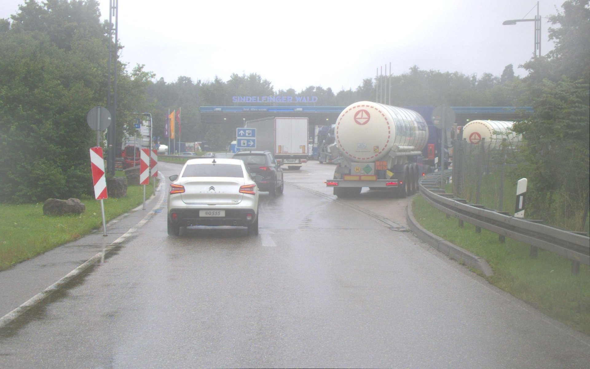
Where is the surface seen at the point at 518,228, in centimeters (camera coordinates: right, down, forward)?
(317, 67, 1478)

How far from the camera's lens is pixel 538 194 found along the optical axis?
16.1m

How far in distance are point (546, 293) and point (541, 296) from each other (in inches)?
2.8

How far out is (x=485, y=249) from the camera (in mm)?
16471

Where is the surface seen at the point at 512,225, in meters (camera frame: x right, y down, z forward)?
(3.11, 0.62, 14.95)

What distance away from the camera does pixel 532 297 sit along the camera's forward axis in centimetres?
1243

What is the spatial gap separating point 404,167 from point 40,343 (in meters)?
26.2

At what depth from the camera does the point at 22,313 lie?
32.0ft

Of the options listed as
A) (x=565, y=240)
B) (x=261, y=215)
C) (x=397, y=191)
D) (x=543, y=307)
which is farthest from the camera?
(x=397, y=191)

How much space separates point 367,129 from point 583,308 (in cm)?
2426

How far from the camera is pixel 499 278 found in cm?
1404

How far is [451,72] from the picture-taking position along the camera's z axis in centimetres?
3485

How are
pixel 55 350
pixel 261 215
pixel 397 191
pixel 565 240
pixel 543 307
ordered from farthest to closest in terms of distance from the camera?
pixel 397 191 > pixel 261 215 > pixel 565 240 > pixel 543 307 > pixel 55 350

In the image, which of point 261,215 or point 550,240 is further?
point 261,215

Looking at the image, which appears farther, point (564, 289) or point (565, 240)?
point (565, 240)

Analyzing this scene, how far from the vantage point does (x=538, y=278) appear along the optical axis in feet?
43.6

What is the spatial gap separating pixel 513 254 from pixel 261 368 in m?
7.95

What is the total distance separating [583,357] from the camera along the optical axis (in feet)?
28.1

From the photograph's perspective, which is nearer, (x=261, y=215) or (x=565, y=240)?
(x=565, y=240)

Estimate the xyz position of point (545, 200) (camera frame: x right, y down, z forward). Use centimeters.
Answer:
(382, 30, 1592)

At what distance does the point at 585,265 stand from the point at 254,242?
764 centimetres

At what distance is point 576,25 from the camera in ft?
85.0

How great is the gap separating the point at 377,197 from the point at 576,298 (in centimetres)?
2375
